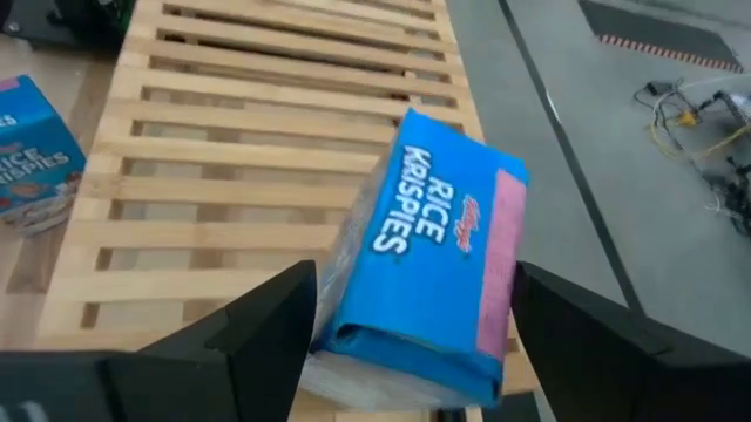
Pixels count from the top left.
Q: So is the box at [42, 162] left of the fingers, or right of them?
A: left
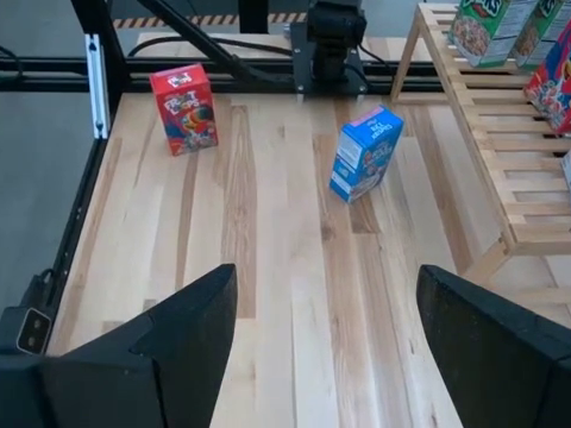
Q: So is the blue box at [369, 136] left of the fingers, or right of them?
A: right
